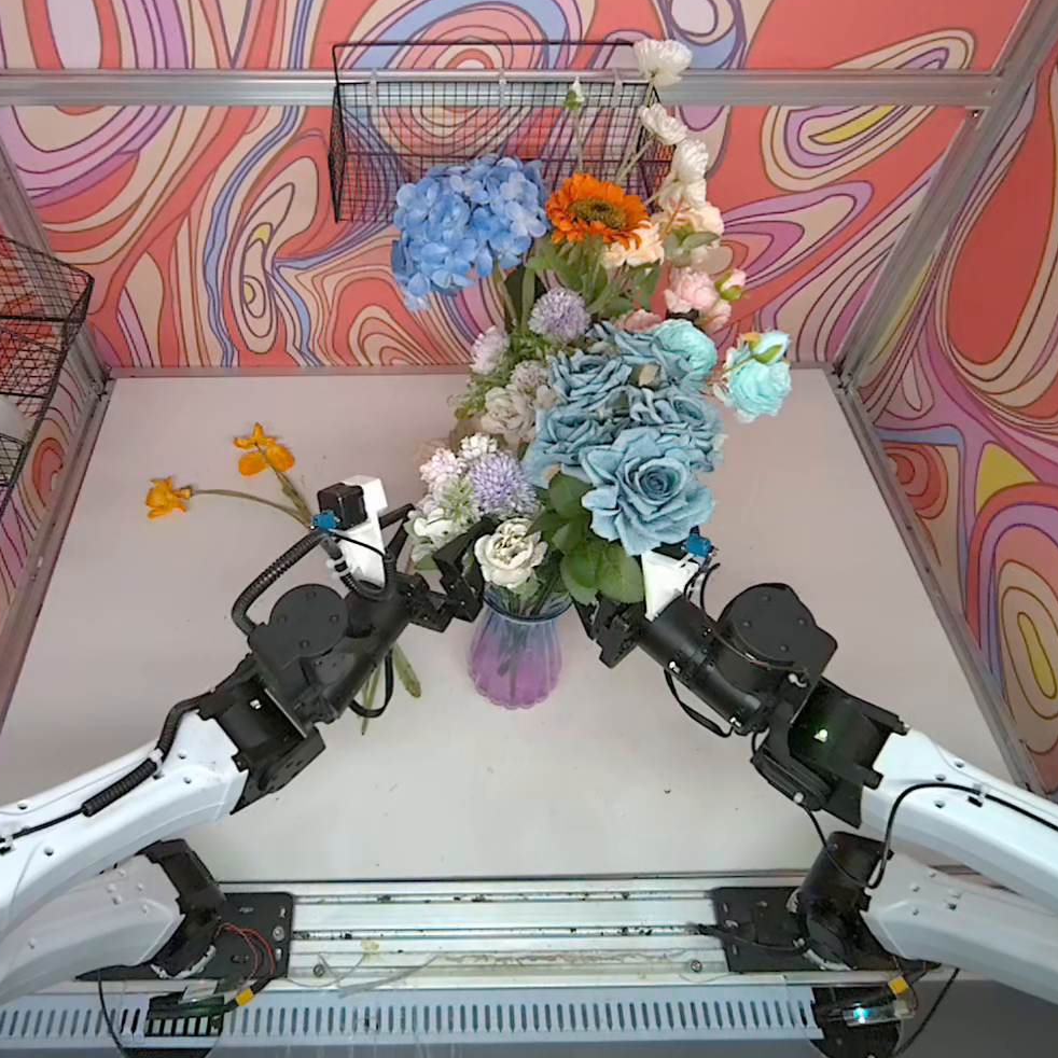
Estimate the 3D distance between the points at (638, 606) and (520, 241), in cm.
33.7
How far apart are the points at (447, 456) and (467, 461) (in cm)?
2.7
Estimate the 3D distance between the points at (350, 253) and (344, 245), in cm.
1.6
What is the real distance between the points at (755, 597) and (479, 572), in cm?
22.1
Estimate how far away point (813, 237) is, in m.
1.12
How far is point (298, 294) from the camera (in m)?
1.18
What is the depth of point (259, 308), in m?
1.19
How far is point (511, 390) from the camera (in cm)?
82.3
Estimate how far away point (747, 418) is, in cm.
72.9
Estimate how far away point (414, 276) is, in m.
0.77
